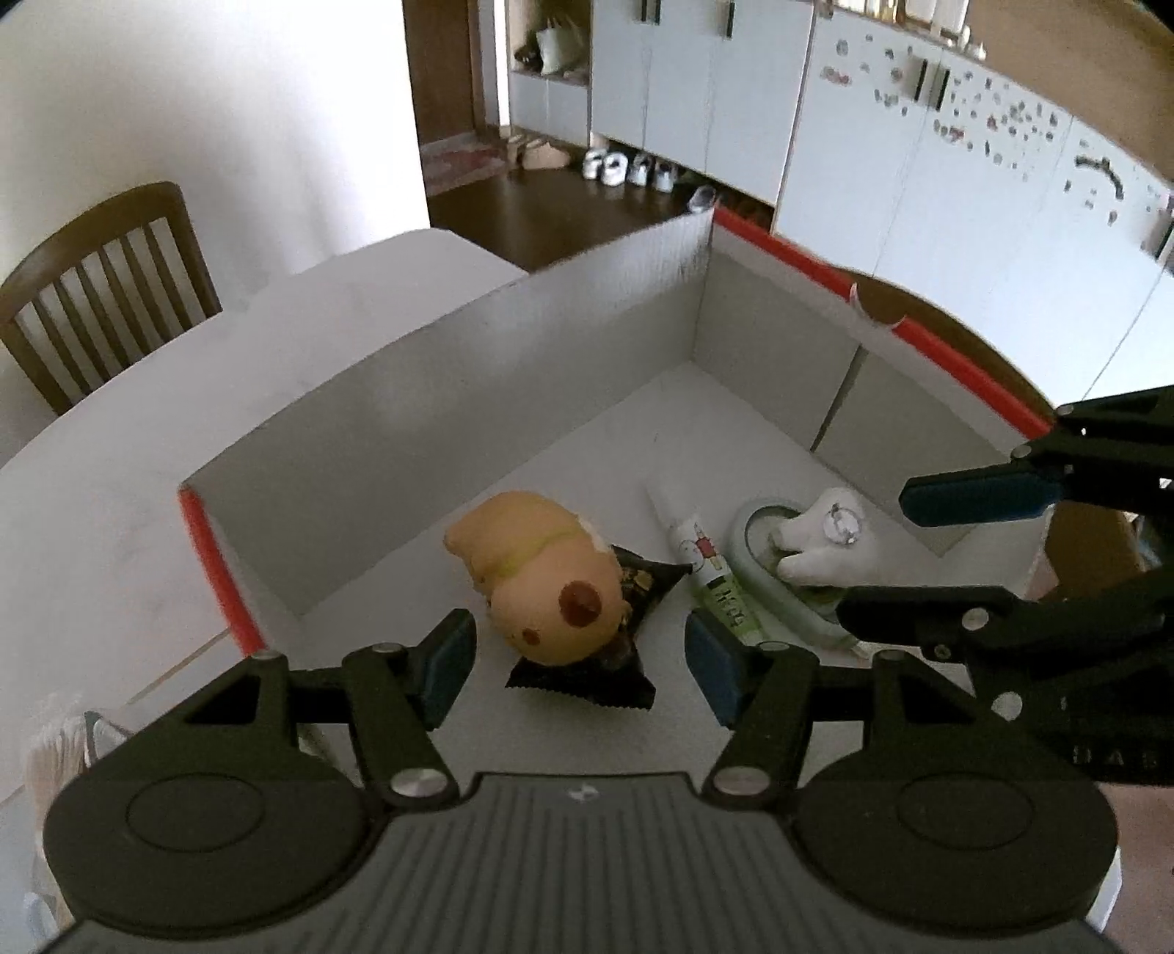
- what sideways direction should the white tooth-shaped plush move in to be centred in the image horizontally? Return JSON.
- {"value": "left"}
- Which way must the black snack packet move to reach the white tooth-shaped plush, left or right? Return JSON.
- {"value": "right"}
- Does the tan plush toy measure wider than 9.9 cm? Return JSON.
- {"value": false}
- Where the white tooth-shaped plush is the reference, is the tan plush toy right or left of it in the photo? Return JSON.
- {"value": "left"}
